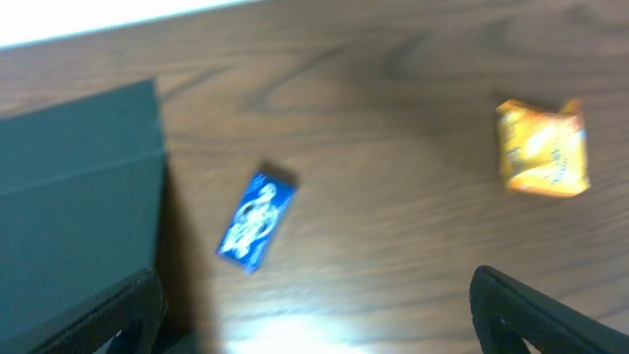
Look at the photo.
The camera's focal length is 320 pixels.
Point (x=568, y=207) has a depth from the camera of 270 millimeters.
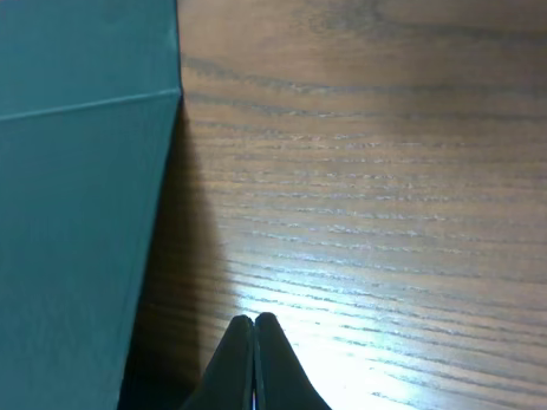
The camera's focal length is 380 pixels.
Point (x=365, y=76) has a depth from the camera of 178 millimeters.
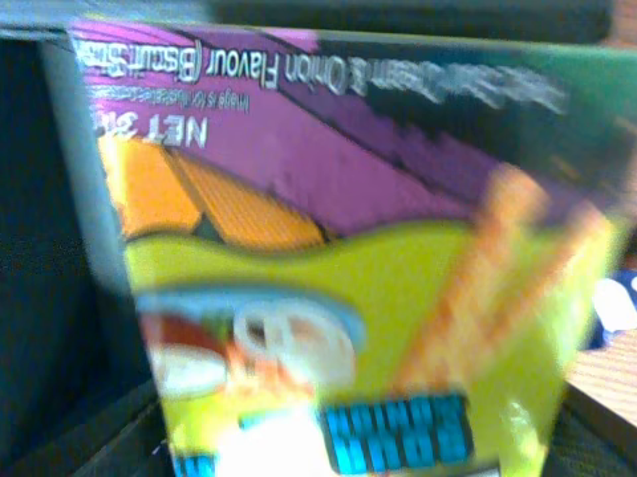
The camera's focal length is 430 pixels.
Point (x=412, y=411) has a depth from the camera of 64 millimeters.
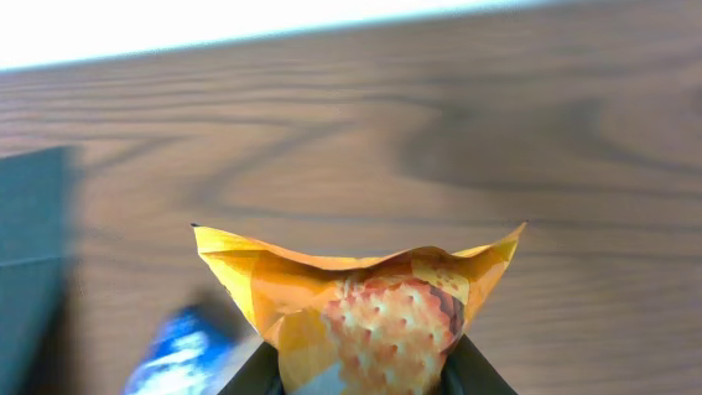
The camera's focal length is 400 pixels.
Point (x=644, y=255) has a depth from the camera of 210 millimeters.
